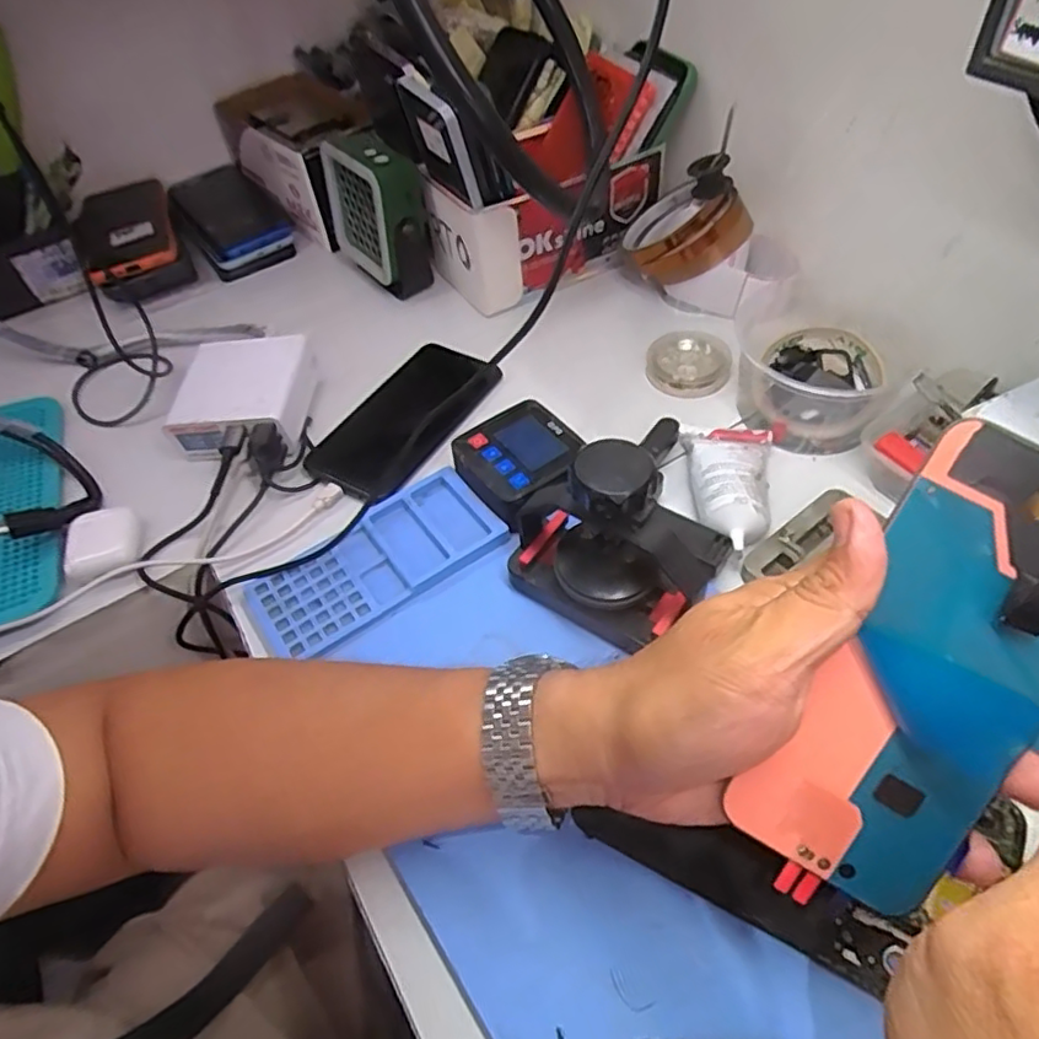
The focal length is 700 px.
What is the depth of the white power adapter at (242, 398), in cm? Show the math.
Endpoints: (175, 395), (314, 395)
Real size ≈ 10.3 cm
Size in pixels = 314 - 175 = 139 px
Distance = focal length × real size / size in pixels = 700 × 10.3 / 139 = 51.9 cm
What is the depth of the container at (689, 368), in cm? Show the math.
Endpoints: (645, 364), (732, 364)
Real size ≈ 6.5 cm
Size in pixels = 732 - 645 = 87 px
Distance = focal length × real size / size in pixels = 700 × 6.5 / 87 = 52.3 cm
